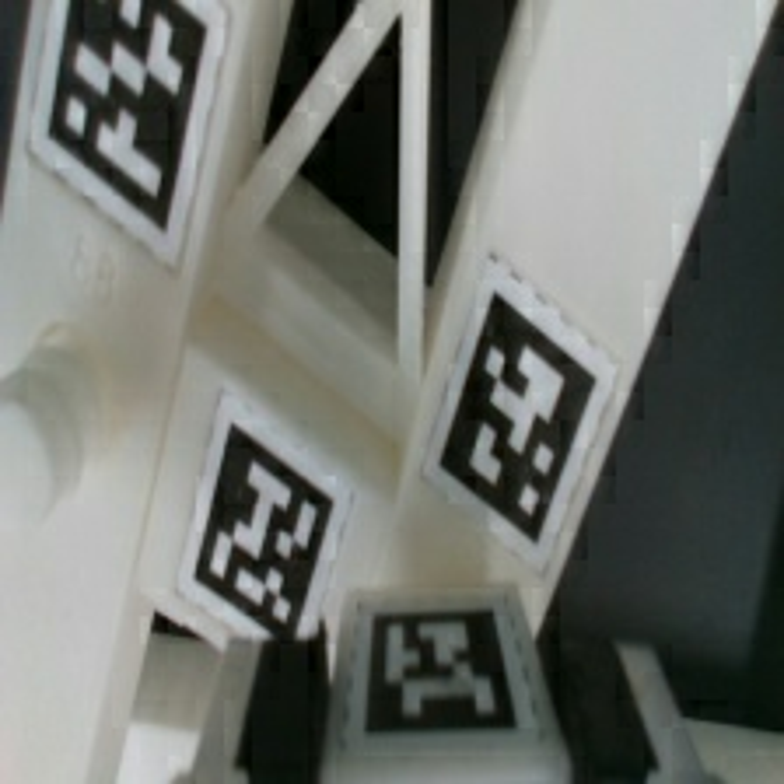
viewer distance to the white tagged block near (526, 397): 9 cm
